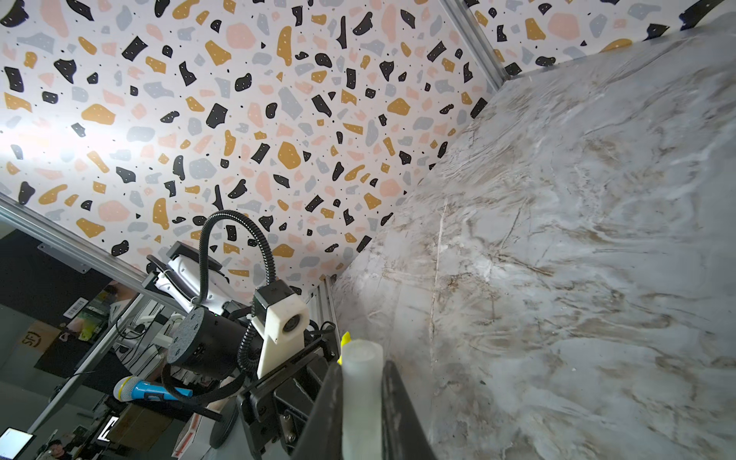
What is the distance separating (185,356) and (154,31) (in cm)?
66.7

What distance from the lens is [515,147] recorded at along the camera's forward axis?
49.3 cm

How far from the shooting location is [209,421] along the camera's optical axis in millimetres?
714

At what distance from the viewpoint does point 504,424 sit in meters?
0.255

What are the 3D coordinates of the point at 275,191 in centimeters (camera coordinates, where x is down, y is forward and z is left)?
(-9.1, 70.3, 23.8)

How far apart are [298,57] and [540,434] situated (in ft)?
2.489

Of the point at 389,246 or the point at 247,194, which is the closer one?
the point at 389,246

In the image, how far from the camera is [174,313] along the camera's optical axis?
79.6 cm

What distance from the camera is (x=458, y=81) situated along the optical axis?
2.349 ft

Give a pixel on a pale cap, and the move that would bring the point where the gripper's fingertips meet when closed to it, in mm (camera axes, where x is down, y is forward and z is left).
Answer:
(360, 390), offset (-4, -16, -1)

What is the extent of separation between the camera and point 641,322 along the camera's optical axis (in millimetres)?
227

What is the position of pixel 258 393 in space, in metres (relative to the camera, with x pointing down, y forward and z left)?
(0.138, 0.230, 0.093)

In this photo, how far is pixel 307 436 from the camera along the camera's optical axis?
61mm

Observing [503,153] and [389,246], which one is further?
[389,246]

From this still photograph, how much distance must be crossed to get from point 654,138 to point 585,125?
0.101 meters

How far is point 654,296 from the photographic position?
0.230 meters

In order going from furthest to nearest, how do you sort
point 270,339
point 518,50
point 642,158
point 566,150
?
point 518,50 → point 566,150 → point 642,158 → point 270,339

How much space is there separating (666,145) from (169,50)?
0.878 meters
